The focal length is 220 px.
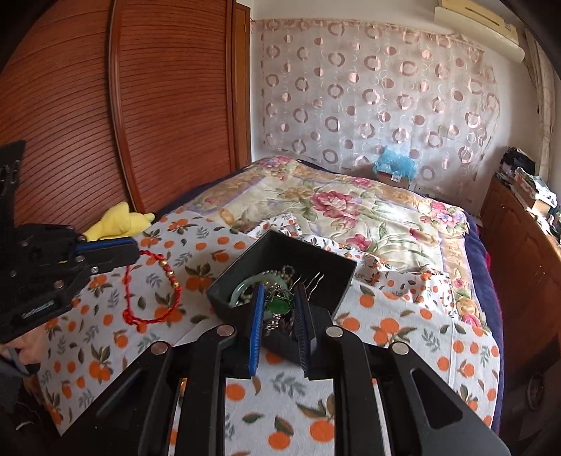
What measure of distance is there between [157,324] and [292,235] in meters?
0.581

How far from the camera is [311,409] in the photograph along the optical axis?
0.535ft

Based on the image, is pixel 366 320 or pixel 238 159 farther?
pixel 238 159

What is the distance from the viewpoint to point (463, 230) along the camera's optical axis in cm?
86.5

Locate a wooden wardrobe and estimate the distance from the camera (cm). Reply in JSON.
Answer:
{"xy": [168, 105], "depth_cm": 75.9}

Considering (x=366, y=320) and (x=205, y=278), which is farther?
(x=205, y=278)

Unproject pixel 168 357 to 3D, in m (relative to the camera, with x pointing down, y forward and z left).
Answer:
(0.043, 0.061, 0.040)

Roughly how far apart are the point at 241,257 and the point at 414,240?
2.787ft

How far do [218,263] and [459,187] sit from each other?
206.9 cm

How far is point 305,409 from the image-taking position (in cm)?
16.4

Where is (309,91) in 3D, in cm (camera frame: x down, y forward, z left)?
(-134.7, 165.9, -27.3)

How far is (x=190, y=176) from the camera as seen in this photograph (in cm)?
106.0

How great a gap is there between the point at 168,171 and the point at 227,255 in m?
0.807

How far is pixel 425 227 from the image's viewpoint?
0.896 metres

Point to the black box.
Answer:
(224, 298)

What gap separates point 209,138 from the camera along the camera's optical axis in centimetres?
107.8

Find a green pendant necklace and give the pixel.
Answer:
(277, 306)

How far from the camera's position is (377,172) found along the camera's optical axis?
1.656m

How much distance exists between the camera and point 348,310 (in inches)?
10.18

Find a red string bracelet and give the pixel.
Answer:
[154, 291]

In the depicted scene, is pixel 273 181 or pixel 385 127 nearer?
pixel 273 181
